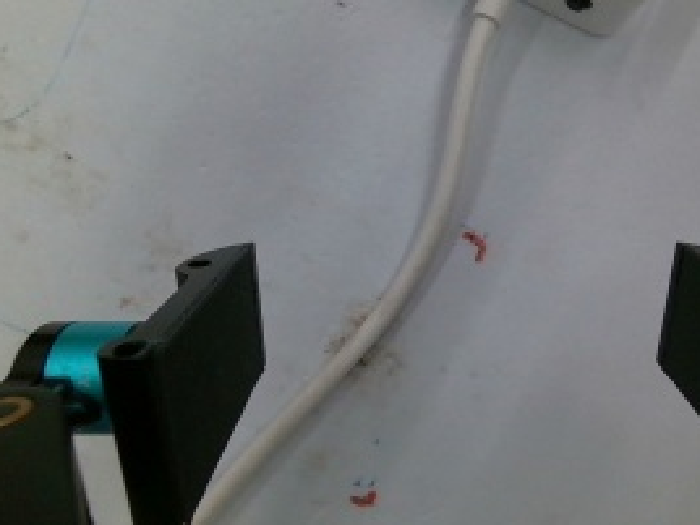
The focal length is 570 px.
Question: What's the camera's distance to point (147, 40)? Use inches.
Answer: ~7.8 in

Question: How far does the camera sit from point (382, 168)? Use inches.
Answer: ~7.6 in

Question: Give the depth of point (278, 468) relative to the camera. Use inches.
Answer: ~7.9 in

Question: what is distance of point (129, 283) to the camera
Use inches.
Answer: ~7.9 in

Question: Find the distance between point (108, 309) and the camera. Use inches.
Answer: ~8.0 in

